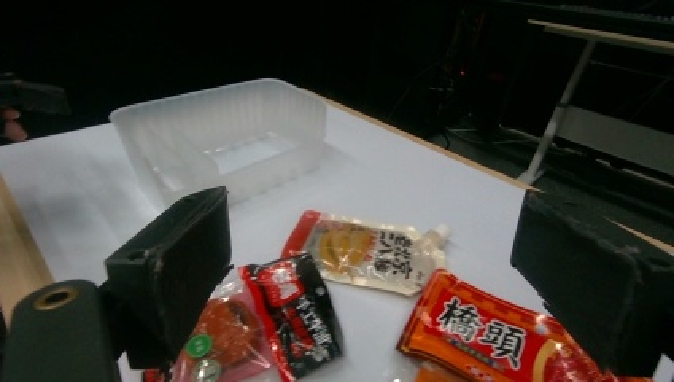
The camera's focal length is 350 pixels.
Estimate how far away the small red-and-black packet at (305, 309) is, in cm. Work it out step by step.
Actual size ≈ 5.7 cm
Opposite edges: (265, 325), (329, 300)
Apparent size = sqrt((329 - 265)^2 + (325 - 300)^2) = 69 px
Distance = focal length * actual size / apparent size = 350 * 5.7 / 69 = 28.9 cm
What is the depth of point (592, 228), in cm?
7.0
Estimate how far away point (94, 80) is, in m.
1.028
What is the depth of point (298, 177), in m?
0.472
